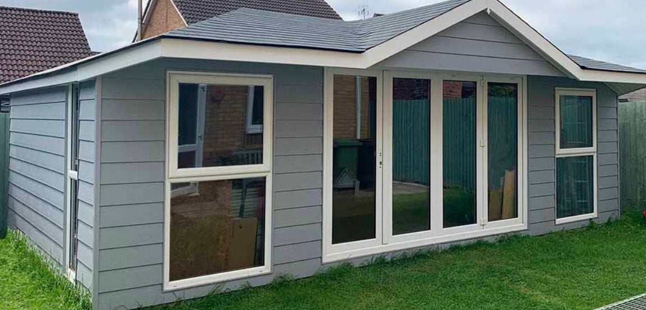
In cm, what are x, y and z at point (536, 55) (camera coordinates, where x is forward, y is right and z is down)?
(555, 230, -107)

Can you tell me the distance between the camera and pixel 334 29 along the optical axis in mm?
5534

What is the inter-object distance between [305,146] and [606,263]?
330 centimetres

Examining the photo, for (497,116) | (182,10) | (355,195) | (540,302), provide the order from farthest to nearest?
(182,10) → (497,116) → (355,195) → (540,302)

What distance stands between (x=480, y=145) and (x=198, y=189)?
3267mm

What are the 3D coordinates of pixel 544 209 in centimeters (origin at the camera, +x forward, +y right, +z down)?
(632, 272, 67)

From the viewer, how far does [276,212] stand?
4.54 m

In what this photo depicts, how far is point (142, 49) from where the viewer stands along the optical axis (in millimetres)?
3506

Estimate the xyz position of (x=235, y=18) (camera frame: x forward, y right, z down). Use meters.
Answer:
(4.98, -0.84, -1.30)

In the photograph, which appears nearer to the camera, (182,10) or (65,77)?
(65,77)

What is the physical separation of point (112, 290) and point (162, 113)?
135 centimetres

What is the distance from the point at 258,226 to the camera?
4.50 metres

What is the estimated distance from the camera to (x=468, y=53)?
5.06 m

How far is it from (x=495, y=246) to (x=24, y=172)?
5.52m

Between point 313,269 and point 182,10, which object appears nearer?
point 313,269

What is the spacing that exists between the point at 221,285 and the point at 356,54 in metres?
2.22

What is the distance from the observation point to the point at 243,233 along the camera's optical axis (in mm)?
4449

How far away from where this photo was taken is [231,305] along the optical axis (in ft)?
13.3

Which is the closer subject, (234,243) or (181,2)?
(234,243)

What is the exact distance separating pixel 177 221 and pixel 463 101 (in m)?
3.34

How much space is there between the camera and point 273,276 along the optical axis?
4527 mm

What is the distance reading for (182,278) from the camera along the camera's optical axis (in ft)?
13.6

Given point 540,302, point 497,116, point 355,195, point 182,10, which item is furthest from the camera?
point 182,10
